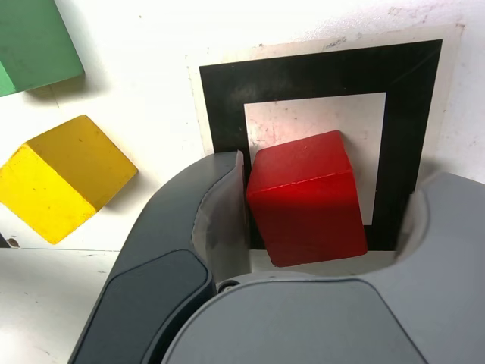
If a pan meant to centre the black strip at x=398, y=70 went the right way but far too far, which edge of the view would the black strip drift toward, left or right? left
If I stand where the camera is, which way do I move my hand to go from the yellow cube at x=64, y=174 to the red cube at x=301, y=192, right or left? right
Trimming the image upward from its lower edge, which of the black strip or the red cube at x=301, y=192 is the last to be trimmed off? the black strip
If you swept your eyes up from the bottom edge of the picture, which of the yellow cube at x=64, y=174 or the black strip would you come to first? the yellow cube
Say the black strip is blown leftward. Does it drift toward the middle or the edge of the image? the middle
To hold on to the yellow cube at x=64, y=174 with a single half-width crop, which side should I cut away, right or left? right
